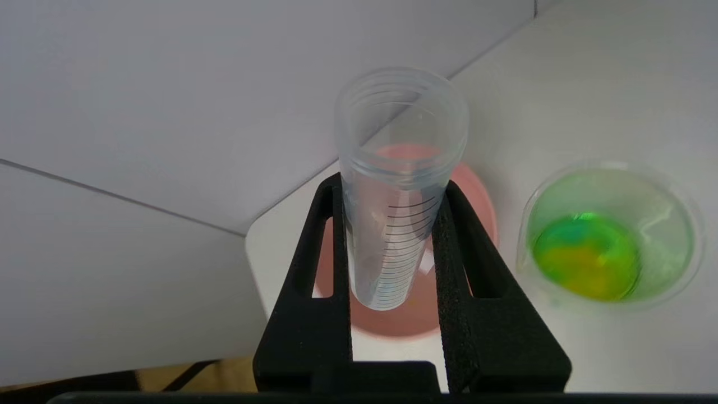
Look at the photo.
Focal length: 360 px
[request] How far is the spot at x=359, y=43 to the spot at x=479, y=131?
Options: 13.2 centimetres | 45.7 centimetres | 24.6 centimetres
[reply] 13.2 centimetres
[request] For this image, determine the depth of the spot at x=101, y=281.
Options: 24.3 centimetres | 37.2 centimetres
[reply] 37.2 centimetres
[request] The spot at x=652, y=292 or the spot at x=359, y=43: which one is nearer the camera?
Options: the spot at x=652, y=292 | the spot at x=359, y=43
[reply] the spot at x=652, y=292
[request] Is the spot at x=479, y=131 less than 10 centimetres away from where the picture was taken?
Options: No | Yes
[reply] No
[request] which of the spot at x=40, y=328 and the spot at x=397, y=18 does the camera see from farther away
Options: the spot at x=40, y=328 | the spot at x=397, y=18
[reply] the spot at x=40, y=328
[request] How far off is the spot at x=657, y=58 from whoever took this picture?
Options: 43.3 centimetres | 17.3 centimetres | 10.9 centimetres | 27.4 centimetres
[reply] 27.4 centimetres
